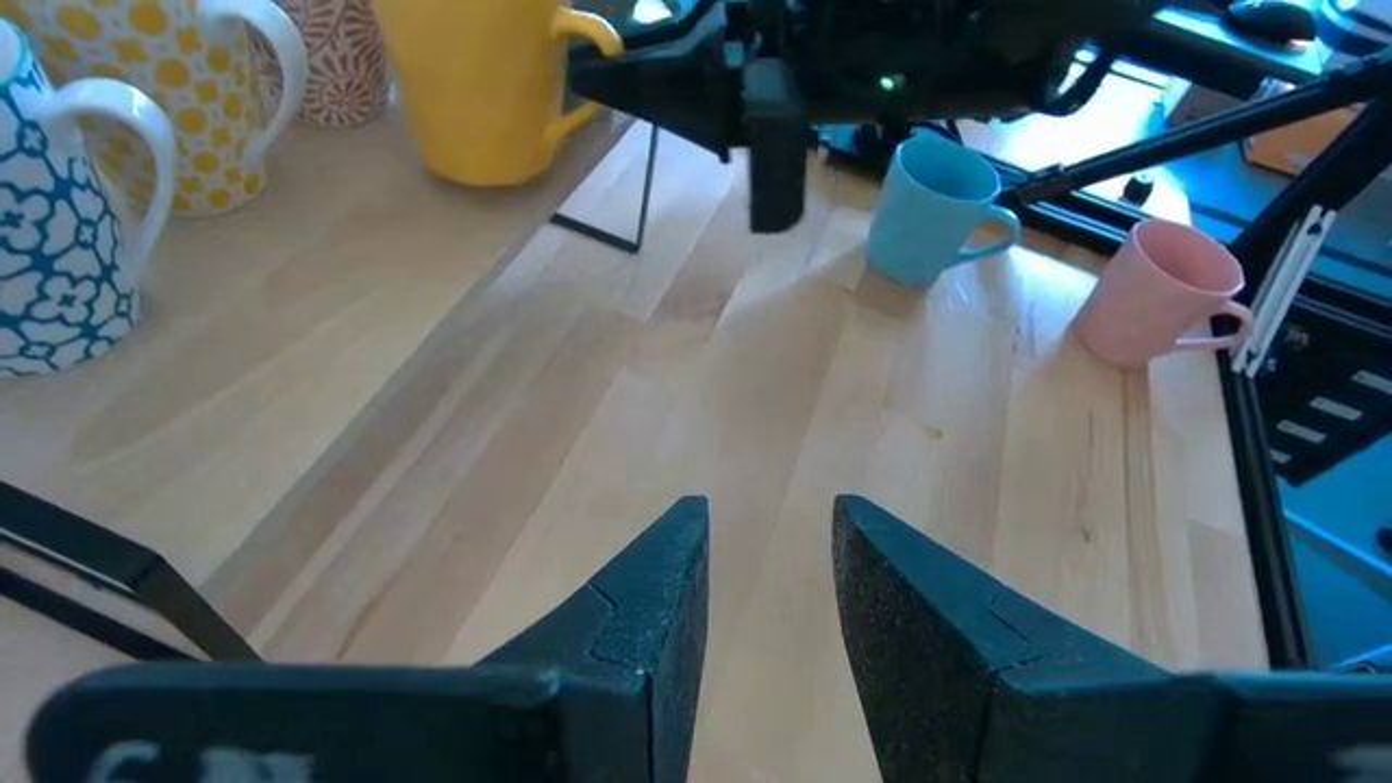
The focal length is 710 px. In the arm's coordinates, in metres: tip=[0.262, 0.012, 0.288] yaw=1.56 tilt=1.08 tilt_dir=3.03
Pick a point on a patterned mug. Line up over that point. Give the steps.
Patterned mug: pixel (70, 272)
Going straight down, the gripper lands: below the picture
Offset right in the picture: about -0.214 m
Offset up in the picture: about 0.134 m
Picture right, in the arm's axes = (cos(yaw), sin(yaw)) = (cos(1.56), sin(1.56)) = (0.011, 1.000)
Picture up, in the arm's axes = (-sin(yaw), cos(yaw)) = (-1.000, 0.011)
Move = offset right * picture right + offset up * picture up = -0.214 * (0.011, 1.000) + 0.134 * (-1.000, 0.011) = (-0.136, -0.213) m
Goal = tip + move = (0.262, 0.012) + (-0.136, -0.213) = (0.126, -0.201) m
Distance to move = sqrt((-0.136)^2 + (-0.213)^2) = 0.253 m
Lined up to begin with (within 0.02 m)? 0.253 >= 0.02, so no
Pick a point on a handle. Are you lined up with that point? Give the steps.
Handle: pixel (288, 42)
Going straight down, the gripper lands: below the picture
Offset right in the picture: about -0.174 m
Offset up in the picture: about 0.239 m
Picture right, in the arm's axes = (cos(yaw), sin(yaw)) = (cos(1.56), sin(1.56)) = (0.011, 1.000)
Picture up, in the arm's axes = (-sin(yaw), cos(yaw)) = (-1.000, 0.011)
Move = offset right * picture right + offset up * picture up = -0.174 * (0.011, 1.000) + 0.239 * (-1.000, 0.011) = (-0.241, -0.171) m
Goal = tip + move = (0.262, 0.012) + (-0.241, -0.171) = (0.021, -0.159) m
Distance to move = sqrt((-0.241)^2 + (-0.171)^2) = 0.296 m
Lined up (within 0.02 m)? 0.296 >= 0.02, so no
